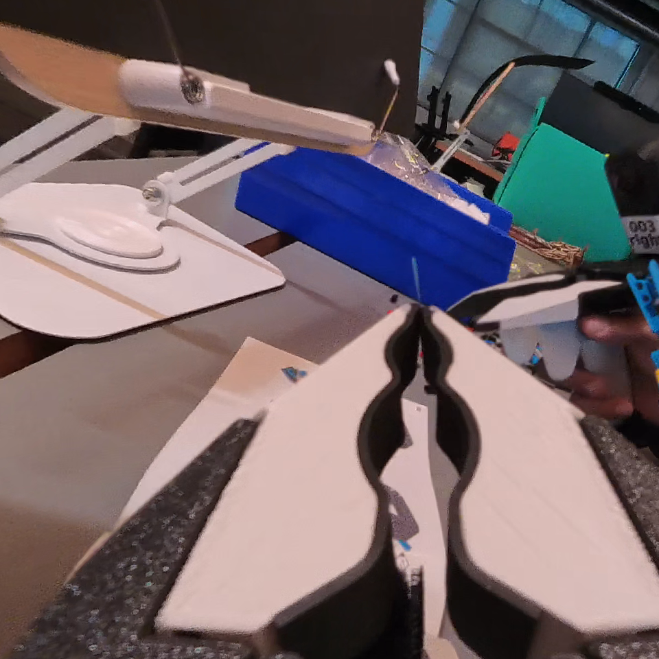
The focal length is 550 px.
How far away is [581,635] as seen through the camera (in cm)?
5.6

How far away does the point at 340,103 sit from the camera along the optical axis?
0.394 meters

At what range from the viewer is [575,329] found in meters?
0.331

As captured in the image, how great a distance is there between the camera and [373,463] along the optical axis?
90mm

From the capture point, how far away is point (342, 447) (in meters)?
0.089

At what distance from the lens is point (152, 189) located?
46.0 centimetres

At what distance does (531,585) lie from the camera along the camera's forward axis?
0.205ft

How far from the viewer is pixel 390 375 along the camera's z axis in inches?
4.10

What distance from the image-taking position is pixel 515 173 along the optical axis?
4.726 feet
